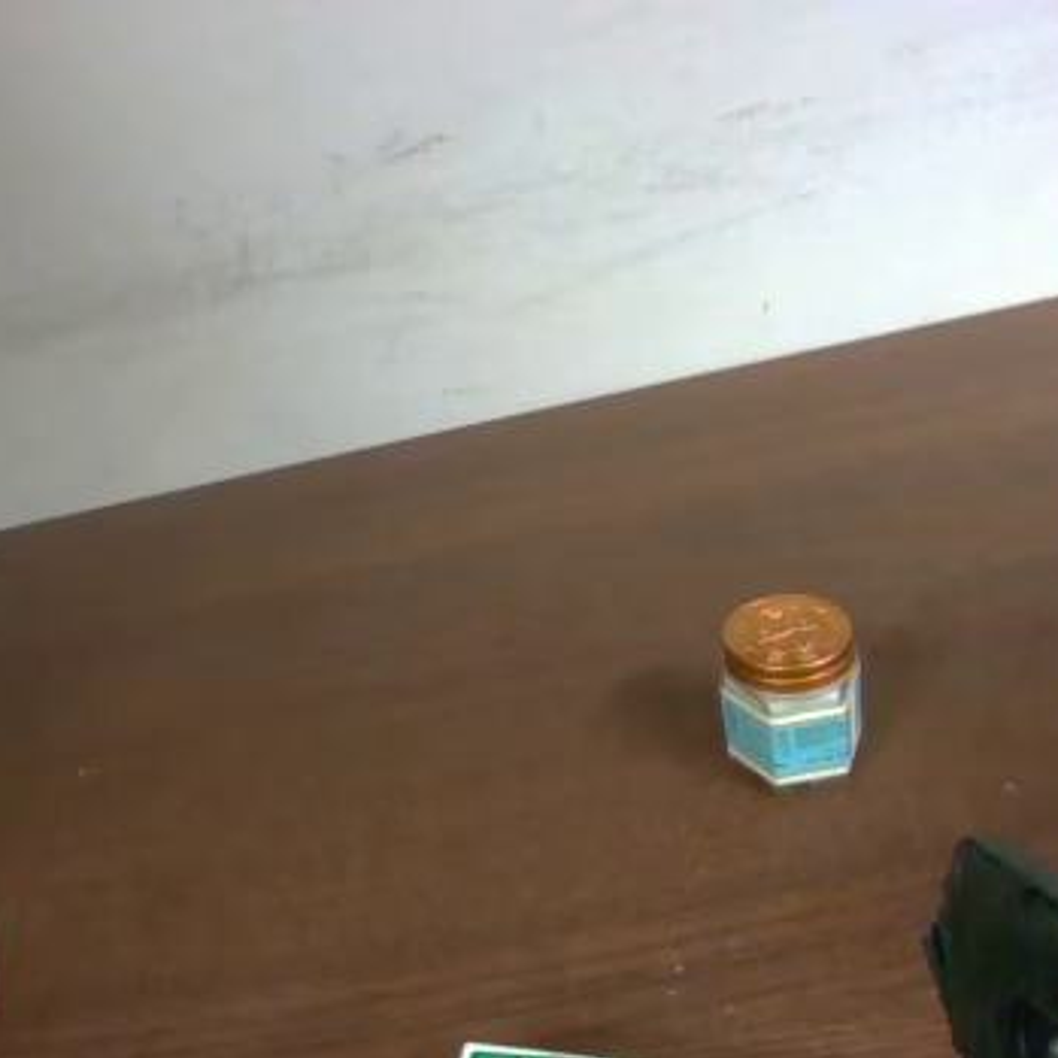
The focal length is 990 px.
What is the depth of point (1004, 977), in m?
0.08
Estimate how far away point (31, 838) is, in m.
0.39
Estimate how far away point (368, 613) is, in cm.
46.8
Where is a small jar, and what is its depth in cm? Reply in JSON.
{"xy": [789, 695], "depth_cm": 29.7}
